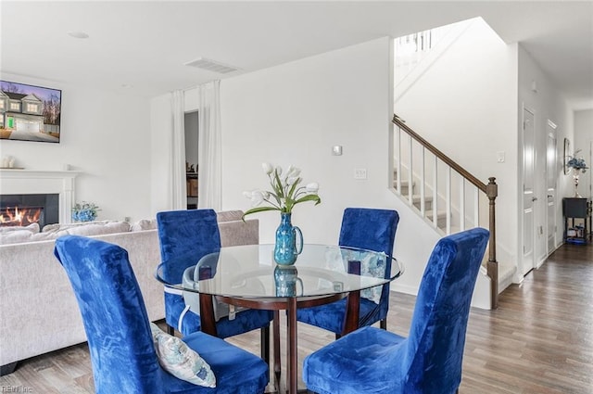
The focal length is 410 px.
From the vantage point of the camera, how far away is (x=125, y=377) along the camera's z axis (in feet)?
3.98

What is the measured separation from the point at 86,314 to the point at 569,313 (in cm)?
360

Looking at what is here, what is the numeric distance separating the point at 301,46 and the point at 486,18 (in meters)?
1.76

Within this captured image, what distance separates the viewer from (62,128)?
6.02 metres

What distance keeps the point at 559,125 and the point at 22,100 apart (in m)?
7.99

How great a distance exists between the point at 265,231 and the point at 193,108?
2364mm

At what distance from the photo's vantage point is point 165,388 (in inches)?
50.3

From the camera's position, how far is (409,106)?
516 cm

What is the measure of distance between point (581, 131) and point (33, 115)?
31.5 ft

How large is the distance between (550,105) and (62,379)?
21.0ft

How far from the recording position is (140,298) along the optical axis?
1.20 meters

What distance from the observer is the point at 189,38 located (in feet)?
13.2

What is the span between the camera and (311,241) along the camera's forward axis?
15.4 feet

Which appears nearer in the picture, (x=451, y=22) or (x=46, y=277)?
(x=46, y=277)

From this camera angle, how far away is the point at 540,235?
5.30 m

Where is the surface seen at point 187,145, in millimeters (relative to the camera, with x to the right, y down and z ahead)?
(-2190, -1044, 8211)

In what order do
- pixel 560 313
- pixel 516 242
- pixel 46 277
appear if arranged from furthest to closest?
1. pixel 516 242
2. pixel 560 313
3. pixel 46 277

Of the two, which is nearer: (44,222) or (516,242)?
(516,242)

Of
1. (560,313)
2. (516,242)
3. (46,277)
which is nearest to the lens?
(46,277)

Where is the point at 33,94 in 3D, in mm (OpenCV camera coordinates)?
(-3655, -1431, 5680)

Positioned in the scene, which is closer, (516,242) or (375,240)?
(375,240)

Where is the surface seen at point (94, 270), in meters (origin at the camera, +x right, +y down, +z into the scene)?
(-0.58, 0.21, 1.16)

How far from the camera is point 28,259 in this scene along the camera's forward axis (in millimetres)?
2359
